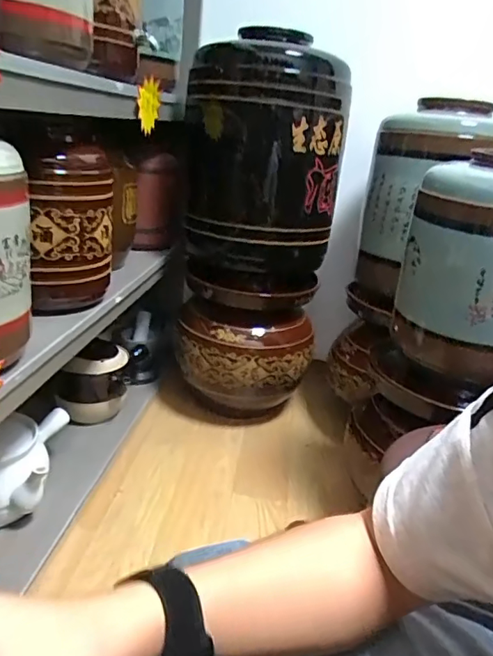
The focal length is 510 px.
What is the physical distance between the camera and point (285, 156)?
112.3 cm

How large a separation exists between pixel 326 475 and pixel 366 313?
0.415 meters

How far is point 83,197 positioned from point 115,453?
1.958ft

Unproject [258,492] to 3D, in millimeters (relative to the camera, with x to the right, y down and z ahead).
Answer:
(27, 359, 1096)

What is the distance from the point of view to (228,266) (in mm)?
1134

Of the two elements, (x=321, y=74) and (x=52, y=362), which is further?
(x=321, y=74)

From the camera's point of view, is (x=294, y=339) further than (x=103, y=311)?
Yes

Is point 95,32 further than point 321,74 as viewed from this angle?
No

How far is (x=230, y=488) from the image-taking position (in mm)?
1090

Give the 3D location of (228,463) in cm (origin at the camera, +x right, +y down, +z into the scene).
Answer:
(-4.2, 30.9, 114.8)

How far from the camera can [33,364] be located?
0.718 m

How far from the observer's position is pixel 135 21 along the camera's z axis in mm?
870

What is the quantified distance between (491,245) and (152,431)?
2.823 ft

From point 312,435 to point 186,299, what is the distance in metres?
0.492

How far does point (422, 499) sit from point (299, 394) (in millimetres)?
1072

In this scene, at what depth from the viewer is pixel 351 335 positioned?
1.244 metres

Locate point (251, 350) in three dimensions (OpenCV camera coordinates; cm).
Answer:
(1.1, 5.3, 117.2)

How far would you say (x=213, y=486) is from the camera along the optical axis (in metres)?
1.098

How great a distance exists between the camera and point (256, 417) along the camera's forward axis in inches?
52.98

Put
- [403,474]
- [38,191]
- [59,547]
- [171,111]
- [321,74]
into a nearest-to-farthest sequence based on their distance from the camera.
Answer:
[403,474]
[38,191]
[59,547]
[321,74]
[171,111]

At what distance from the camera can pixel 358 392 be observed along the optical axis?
1187mm

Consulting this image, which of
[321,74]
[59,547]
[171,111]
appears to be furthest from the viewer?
[171,111]

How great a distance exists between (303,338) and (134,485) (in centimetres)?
50.9
